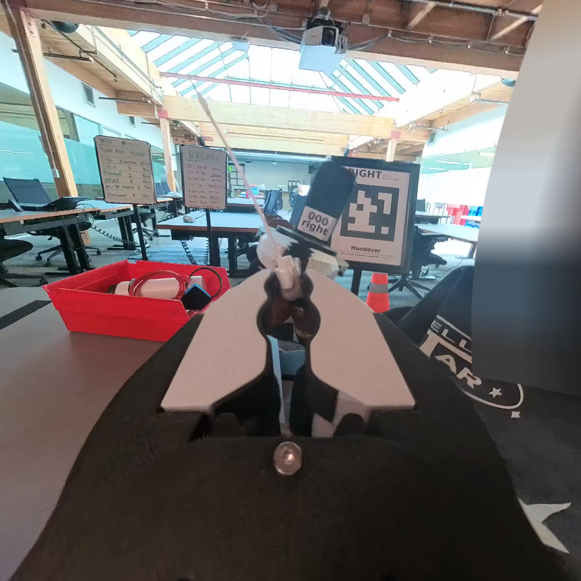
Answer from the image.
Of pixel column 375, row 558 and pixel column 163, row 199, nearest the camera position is pixel column 375, row 558.
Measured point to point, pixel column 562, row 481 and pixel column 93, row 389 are fifty-three centimetres apart.
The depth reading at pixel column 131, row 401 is six centimetres.
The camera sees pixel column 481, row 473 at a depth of five centimetres.
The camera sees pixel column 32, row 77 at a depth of three hundred twenty centimetres.
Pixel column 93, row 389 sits thirty-seven centimetres from the camera.
